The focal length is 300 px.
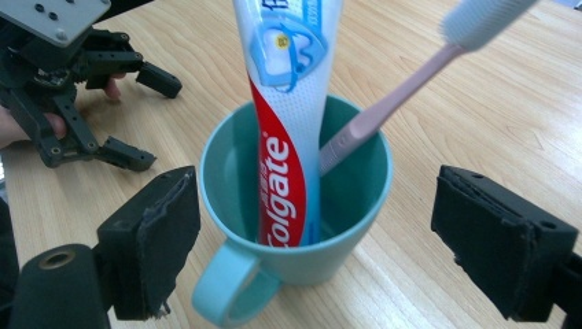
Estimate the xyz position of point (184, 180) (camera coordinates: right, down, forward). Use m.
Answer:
(-0.030, 0.005, 0.085)

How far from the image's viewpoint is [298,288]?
0.649 ft

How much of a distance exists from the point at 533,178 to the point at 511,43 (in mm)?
175

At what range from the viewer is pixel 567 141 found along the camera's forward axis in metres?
0.24

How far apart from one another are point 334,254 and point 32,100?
22.9 centimetres

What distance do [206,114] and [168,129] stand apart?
39mm

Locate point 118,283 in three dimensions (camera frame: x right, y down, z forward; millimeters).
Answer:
(-37, 26, 64)

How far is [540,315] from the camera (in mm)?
66

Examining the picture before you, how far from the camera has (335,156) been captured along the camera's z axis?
156mm

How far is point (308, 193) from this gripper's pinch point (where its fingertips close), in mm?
31

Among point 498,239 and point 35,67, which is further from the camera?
point 35,67

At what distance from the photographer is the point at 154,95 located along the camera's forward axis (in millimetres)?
317

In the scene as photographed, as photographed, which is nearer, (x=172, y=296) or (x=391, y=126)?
(x=172, y=296)

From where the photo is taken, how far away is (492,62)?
30.4cm

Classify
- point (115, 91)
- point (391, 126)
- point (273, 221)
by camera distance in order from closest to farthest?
point (273, 221) → point (391, 126) → point (115, 91)

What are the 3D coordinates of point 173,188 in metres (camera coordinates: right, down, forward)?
(-0.031, 0.007, 0.080)

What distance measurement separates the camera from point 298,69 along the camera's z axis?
0.12 meters

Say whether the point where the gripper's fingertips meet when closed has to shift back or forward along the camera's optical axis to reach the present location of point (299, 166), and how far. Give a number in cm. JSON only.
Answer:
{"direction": "forward", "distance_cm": 2.2}

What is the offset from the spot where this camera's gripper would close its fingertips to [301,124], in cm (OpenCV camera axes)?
(-0.4, -2.4, 1.5)

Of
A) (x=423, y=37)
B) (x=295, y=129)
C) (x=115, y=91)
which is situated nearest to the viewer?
(x=295, y=129)

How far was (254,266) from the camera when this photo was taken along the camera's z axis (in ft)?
0.39

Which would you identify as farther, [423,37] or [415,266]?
[423,37]

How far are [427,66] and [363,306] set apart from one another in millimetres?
149

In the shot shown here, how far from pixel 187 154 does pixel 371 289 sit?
0.615ft

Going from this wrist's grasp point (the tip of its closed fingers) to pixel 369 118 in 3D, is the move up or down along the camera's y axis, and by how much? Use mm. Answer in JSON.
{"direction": "up", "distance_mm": 27}

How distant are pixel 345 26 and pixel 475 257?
341 mm

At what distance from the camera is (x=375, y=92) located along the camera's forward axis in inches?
11.54
